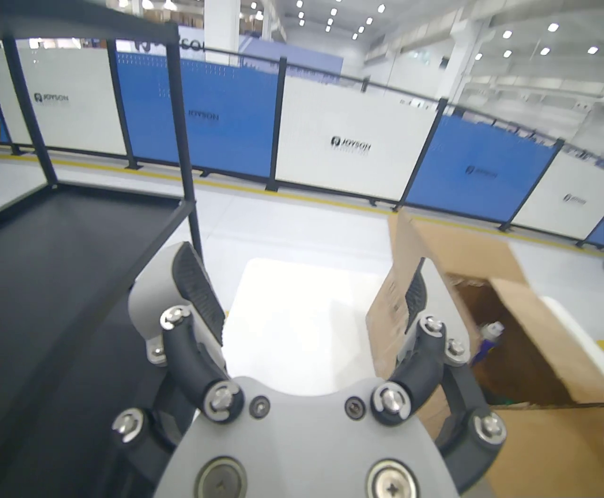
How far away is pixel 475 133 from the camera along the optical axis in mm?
2146

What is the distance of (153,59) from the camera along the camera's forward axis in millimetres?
1776

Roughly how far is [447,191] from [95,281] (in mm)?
2982

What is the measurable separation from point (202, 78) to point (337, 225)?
1783mm

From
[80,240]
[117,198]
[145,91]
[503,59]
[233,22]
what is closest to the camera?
[80,240]

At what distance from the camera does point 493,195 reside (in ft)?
8.218

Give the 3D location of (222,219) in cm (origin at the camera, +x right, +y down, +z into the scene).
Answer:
(-72.2, -25.4, 189.6)

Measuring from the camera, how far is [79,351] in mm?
268

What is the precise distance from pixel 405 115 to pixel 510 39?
349.3cm

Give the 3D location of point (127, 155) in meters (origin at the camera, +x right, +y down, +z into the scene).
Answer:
(-1.853, -0.955, 2.217)

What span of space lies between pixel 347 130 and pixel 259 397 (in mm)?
2469

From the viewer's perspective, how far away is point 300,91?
1.990 meters

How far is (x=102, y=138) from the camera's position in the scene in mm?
2108

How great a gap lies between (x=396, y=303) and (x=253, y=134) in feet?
7.524

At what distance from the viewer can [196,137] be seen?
219.6 cm

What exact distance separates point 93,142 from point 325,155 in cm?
235.7

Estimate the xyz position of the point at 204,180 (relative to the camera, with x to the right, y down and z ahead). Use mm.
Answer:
(-1127, -743, 2423)

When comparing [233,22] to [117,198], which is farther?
[233,22]

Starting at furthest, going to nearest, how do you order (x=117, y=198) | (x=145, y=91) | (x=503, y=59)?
(x=503, y=59) → (x=145, y=91) → (x=117, y=198)

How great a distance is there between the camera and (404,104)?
203.5 cm

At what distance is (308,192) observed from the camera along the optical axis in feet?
8.660

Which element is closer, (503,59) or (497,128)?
(497,128)

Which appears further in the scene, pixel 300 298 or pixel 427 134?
pixel 427 134
